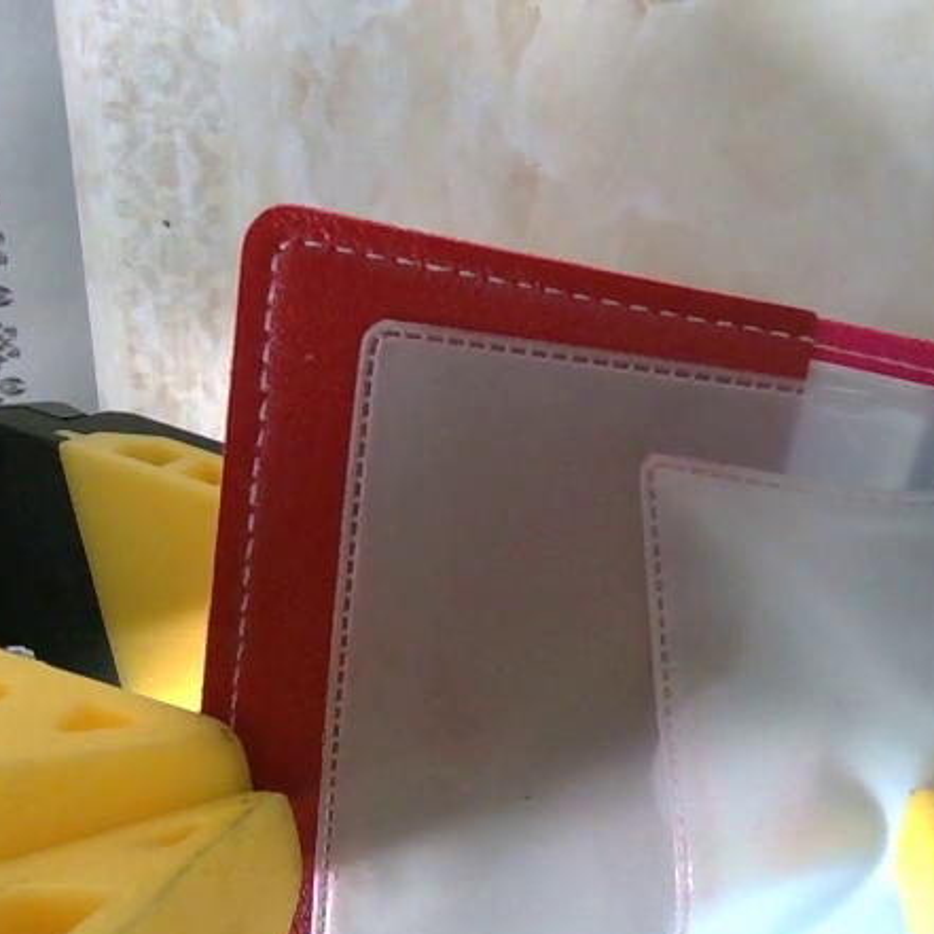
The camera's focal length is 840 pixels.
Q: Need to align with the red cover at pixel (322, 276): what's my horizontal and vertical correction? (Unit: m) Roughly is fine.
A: The offset is 0.02 m to the left and 0.06 m up.
